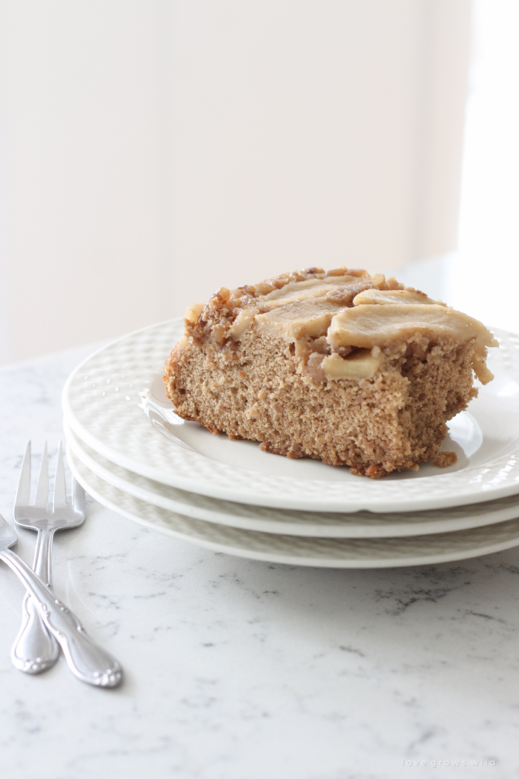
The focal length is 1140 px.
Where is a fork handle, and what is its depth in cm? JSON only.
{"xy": [32, 625], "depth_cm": 38.5}
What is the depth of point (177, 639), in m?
0.39
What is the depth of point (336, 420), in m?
0.47
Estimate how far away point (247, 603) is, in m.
0.40
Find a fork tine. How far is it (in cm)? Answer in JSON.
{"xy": [43, 482], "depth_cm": 46.8}
